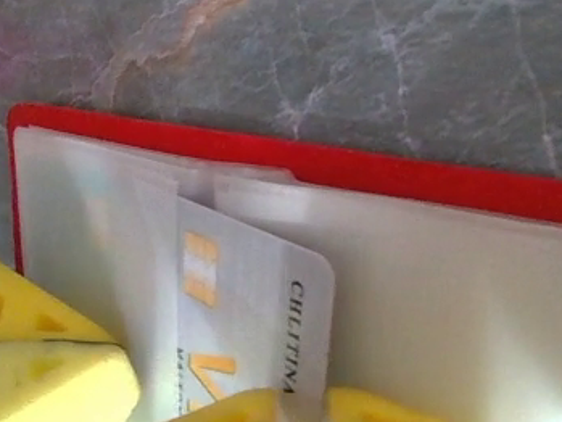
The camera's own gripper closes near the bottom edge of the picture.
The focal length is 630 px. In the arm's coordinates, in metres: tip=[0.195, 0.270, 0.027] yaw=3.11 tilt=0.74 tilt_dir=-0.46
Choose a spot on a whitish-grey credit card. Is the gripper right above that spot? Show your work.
Whitish-grey credit card: pixel (242, 285)
Spot straight below the gripper: (307, 418)
Gap right in the image ≈ -0.015 m
Gap up in the image ≈ 0.018 m
Image right, in the arm's axes = (cos(yaw), sin(yaw)) = (cos(3.11), sin(3.11)) = (-1.000, 0.032)
Image up, in the arm's axes = (-sin(yaw), cos(yaw)) = (-0.032, -1.000)
Move = gap right * image right + gap up * image up = -0.015 * (-1.000, 0.032) + 0.018 * (-0.032, -1.000) = (0.014, -0.018) m
Goal = tip + move = (0.195, 0.270) + (0.014, -0.018) = (0.209, 0.252) m
Distance to move = sqrt(0.014^2 + (-0.018)^2) = 0.023 m
Lined up (within 0.02 m)? 0.023 >= 0.02, so no
